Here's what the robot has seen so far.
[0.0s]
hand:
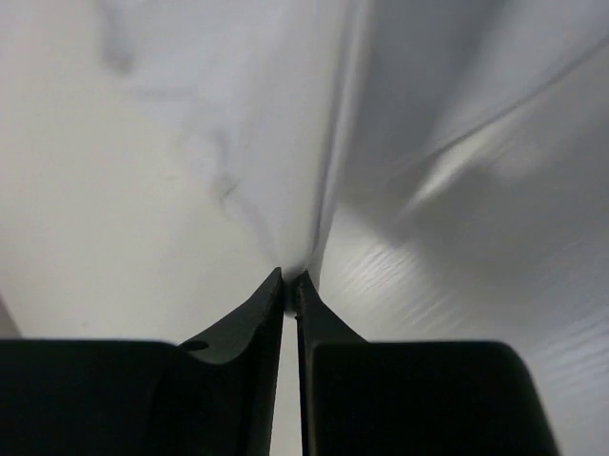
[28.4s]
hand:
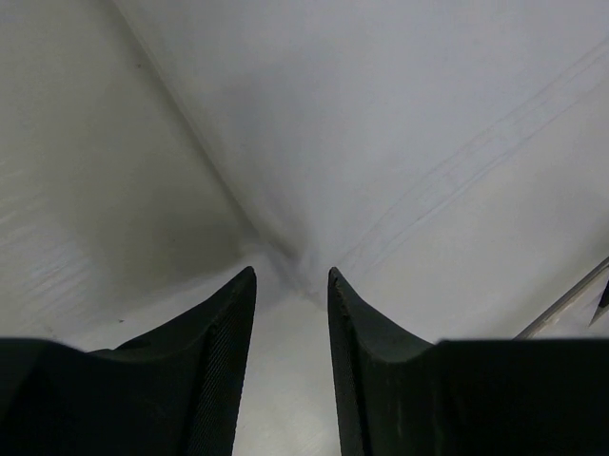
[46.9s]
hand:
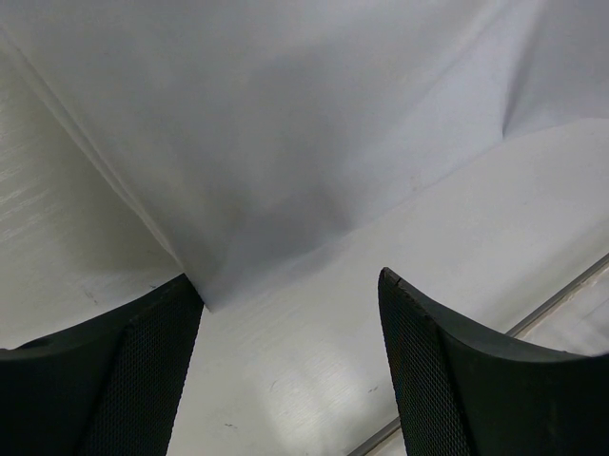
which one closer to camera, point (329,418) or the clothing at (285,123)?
The clothing at (285,123).
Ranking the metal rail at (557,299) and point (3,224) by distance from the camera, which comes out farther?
The metal rail at (557,299).
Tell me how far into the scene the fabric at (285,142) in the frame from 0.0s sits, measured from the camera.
19.7 cm.
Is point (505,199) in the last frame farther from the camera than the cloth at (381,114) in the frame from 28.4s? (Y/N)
Y.
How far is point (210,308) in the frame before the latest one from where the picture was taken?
9.9 cm.
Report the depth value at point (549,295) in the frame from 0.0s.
15.0 cm.
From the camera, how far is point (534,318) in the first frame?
15.4 cm.
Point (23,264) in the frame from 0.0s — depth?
42.4 cm.
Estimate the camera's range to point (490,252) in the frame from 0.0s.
15.8 cm.
